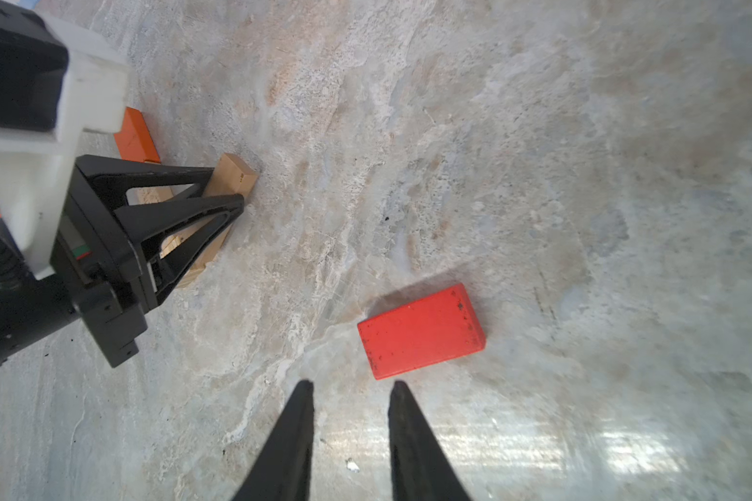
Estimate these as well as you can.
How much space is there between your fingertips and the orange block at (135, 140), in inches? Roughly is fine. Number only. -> 12
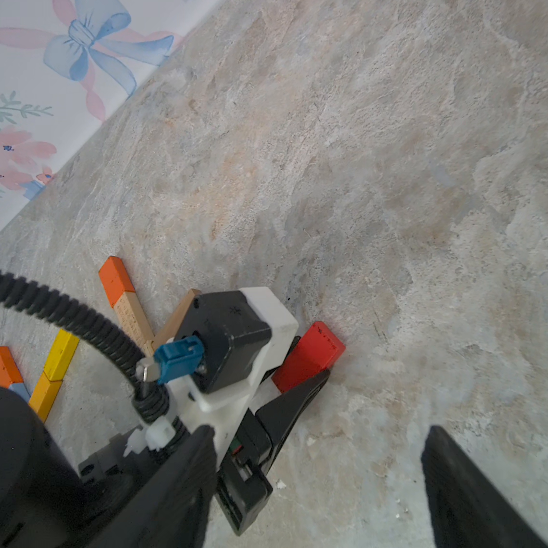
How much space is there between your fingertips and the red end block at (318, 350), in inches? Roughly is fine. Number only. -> 6
